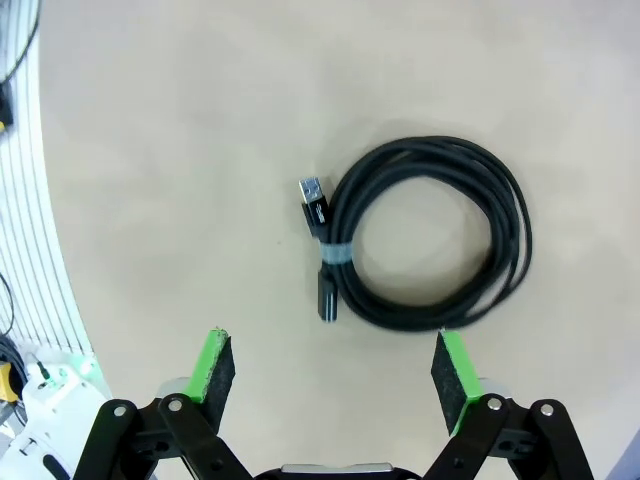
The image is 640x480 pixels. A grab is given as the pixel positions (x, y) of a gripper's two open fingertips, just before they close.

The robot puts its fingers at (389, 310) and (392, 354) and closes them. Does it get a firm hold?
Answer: No

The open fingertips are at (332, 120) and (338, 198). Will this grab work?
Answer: No

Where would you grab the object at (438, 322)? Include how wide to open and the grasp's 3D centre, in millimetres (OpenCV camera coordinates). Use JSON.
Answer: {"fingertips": [[410, 113], [423, 201]], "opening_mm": 52, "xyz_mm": [54, -51, 196]}

